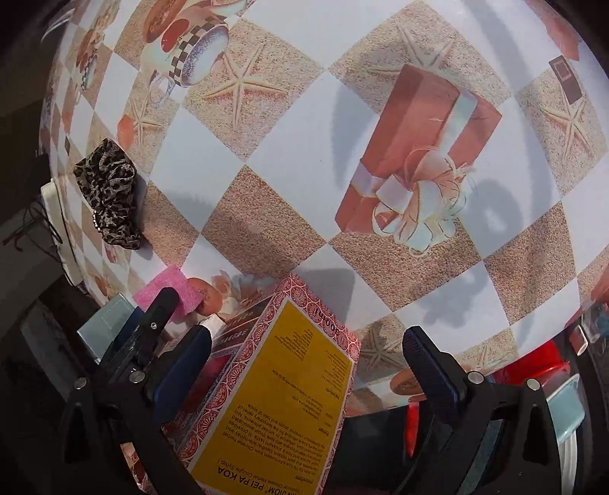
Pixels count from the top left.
**how far is it the box near x=277, y=388 to the surface at x=306, y=187**
I'd say 10.0 cm.

**Is the surface at x=302, y=288 nearer to the point the photo was taken from than the box near x=277, y=388? Yes or no?**
no

**Camera distance of the surface at x=321, y=166?**
10.9 cm from the camera.

**If I'm looking through this camera, how far away is the surface at x=410, y=223?**
It's about 11.1 cm away.

